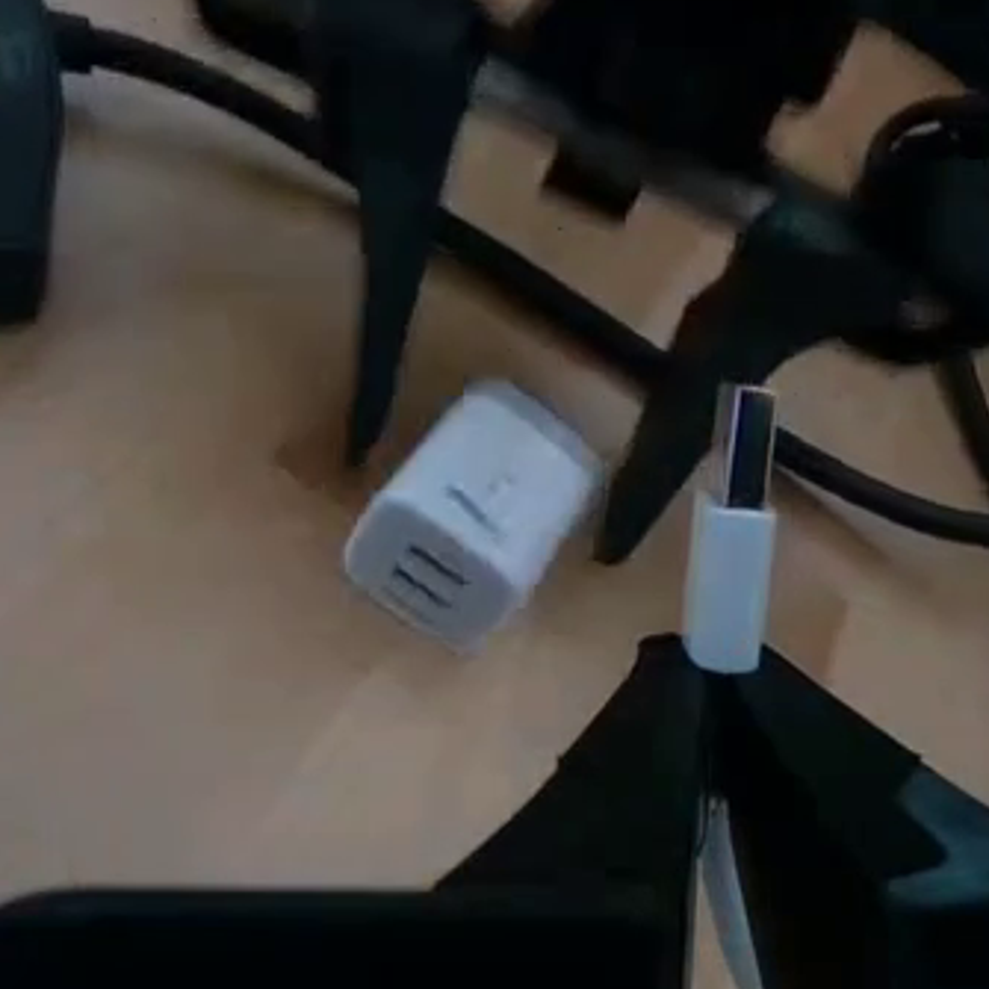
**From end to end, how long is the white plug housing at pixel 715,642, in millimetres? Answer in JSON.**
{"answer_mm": 16}

